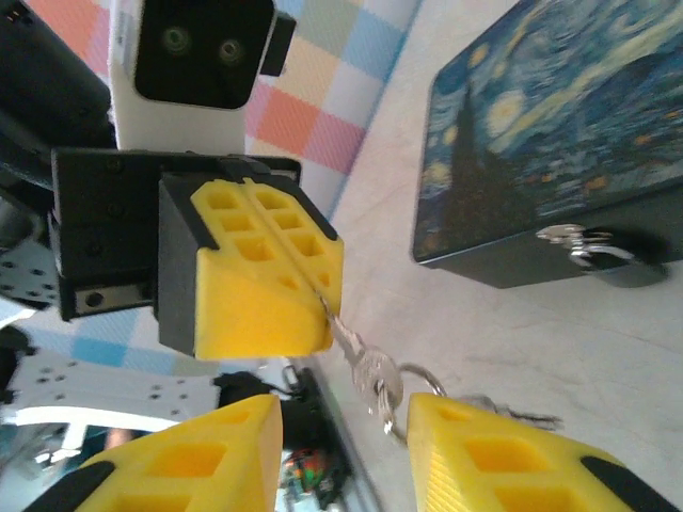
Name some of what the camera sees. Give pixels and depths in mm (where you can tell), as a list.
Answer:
- ring [419,371]
- key [361,363]: 106 mm
- blue box [556,128]: 228 mm
- padlock [582,248]: 224 mm

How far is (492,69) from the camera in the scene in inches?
11.58

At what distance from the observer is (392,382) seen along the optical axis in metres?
0.10

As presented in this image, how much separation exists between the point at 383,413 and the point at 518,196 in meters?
0.18

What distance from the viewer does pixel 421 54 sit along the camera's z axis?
60.0 centimetres

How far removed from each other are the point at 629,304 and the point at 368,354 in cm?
22.2

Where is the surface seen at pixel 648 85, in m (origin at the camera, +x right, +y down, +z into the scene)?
(0.140, -0.077, 0.187)

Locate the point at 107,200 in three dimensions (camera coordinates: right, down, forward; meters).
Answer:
(-0.077, -0.019, 0.139)

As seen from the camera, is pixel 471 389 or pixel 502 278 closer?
pixel 502 278

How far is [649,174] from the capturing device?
6.91 inches

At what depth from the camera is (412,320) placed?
1.442 ft

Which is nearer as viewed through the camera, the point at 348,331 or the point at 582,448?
the point at 582,448

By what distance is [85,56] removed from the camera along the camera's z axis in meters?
0.59

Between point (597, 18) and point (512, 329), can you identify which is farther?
point (512, 329)

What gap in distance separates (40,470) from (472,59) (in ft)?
3.72

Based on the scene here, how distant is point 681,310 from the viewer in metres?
0.23

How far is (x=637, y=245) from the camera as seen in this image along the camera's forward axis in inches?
8.73

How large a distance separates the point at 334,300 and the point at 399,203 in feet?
1.42
